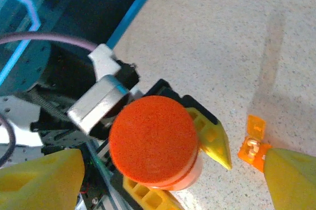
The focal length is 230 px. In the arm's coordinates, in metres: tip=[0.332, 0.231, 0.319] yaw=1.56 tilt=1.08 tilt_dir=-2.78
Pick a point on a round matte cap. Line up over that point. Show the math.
Round matte cap: pixel (152, 147)
Where the gripper would land: (296, 186)
Gap right in the image ≈ -0.023 m
Gap up in the image ≈ 0.010 m
Image right, in the arm's axes = (cos(yaw), sin(yaw)) = (cos(1.56), sin(1.56)) = (0.011, 1.000)
Image up, in the arm's axes = (-sin(yaw), cos(yaw)) = (-1.000, 0.011)
Move = gap right * image right + gap up * image up = -0.023 * (0.011, 1.000) + 0.010 * (-1.000, 0.011) = (-0.010, -0.023) m
New position = tip + move = (0.332, 0.231) + (-0.010, -0.023) = (0.322, 0.208) m
Length of the move = sqrt((-0.010)^2 + (-0.023)^2) = 0.025 m
Lined up before moving (within 0.02 m)? 0.025 >= 0.02, so no
